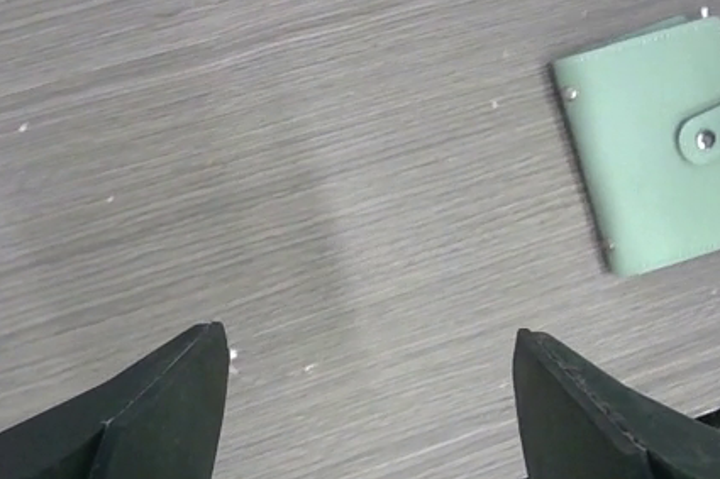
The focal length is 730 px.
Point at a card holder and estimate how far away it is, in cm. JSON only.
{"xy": [653, 102], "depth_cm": 32.8}
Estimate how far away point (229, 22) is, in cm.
31.4
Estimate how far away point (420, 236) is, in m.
0.333
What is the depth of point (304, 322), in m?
0.326
